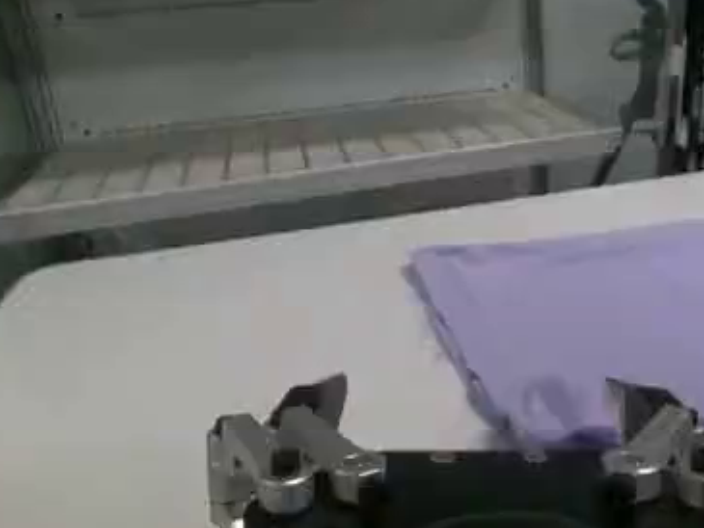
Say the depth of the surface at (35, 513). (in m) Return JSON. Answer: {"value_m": 0.296}
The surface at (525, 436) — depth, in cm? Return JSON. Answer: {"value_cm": 28.9}
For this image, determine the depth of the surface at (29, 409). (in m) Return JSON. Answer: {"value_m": 0.366}
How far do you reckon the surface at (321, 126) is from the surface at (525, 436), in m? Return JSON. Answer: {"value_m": 0.914}
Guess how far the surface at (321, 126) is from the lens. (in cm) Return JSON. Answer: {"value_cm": 113.3}
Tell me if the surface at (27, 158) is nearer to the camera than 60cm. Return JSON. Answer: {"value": false}
